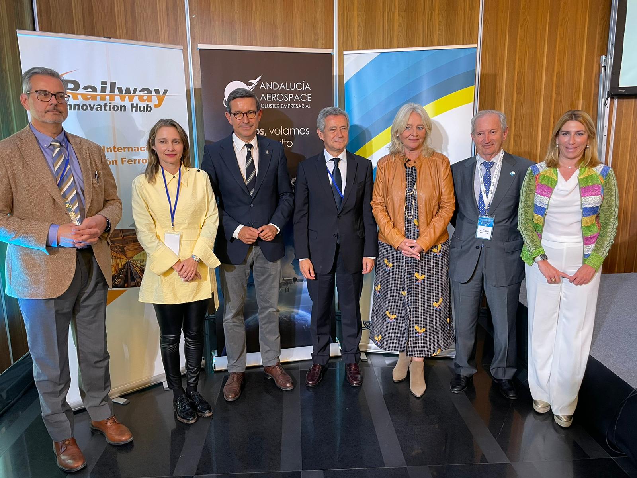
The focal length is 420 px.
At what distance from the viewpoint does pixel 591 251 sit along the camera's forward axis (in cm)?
233

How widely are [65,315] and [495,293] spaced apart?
99.6 inches

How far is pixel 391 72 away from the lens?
3385mm

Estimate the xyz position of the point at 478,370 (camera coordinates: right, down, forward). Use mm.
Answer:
(1224, 1002, 3217)

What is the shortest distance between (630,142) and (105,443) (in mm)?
5149

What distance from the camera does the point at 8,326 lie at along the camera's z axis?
316 centimetres

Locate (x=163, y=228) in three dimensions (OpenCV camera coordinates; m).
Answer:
(-0.92, -0.06, 2.50)

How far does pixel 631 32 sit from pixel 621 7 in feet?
0.81

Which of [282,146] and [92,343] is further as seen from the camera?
[282,146]

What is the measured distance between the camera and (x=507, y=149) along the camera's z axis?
13.6 ft

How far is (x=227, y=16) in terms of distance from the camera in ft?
12.5

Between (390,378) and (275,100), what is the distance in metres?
2.32

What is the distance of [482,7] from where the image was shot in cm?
389

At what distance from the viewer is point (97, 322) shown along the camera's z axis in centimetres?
234

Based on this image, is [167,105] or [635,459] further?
[167,105]

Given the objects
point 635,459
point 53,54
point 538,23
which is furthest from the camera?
point 538,23

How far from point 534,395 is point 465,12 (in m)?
3.34

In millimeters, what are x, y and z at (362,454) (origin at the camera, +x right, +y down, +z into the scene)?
(244, 1186, 2316)

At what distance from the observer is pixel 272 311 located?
3023 millimetres

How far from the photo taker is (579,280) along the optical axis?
2307 millimetres

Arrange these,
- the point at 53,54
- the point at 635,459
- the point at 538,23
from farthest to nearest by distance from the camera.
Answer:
the point at 538,23 > the point at 53,54 > the point at 635,459

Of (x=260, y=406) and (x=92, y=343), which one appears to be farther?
(x=260, y=406)

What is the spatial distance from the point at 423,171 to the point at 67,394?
2.77 m
